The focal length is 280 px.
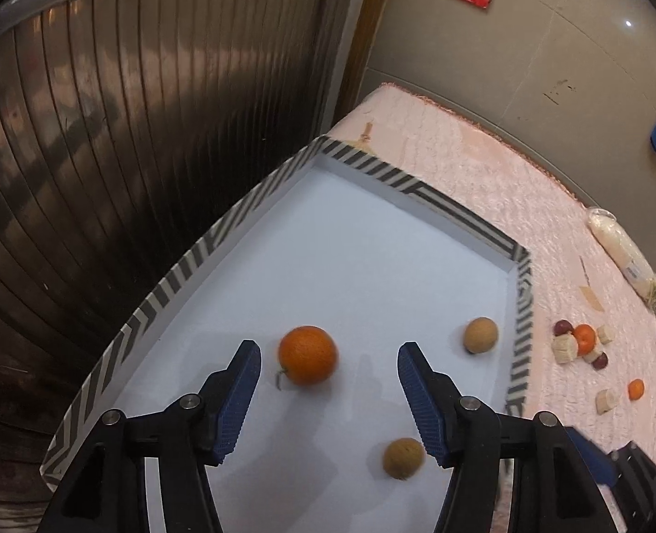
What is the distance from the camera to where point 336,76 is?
1.815 feet

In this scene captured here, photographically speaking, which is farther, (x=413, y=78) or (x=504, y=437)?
(x=413, y=78)

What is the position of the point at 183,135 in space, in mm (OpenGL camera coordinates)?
(-163, 150, -267)

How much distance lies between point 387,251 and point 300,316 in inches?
3.54

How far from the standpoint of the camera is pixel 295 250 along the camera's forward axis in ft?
0.666

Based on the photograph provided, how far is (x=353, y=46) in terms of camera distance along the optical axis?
49.6 cm

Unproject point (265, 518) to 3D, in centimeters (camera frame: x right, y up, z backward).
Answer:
(-3.3, -13.2, -10.3)

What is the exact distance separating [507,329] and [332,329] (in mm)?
148

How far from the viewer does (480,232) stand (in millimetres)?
230

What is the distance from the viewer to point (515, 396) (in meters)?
0.143

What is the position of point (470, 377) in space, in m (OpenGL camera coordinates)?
(0.103, -0.078, -0.173)

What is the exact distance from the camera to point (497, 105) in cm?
53.3

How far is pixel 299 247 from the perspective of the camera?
0.205 metres

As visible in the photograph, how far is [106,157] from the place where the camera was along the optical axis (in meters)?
0.178

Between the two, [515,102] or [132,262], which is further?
[515,102]

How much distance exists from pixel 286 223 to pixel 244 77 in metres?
0.253

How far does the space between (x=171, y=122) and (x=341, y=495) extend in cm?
34.7

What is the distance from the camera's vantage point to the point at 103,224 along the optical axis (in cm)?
20.6

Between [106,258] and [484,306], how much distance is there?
36.2 centimetres

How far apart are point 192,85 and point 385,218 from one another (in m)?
0.248

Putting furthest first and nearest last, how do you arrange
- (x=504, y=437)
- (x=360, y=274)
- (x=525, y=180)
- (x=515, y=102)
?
1. (x=515, y=102)
2. (x=525, y=180)
3. (x=360, y=274)
4. (x=504, y=437)

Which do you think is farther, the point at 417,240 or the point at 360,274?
the point at 417,240

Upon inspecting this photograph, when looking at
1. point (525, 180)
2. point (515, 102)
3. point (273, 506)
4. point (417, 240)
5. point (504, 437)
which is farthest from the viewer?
point (515, 102)
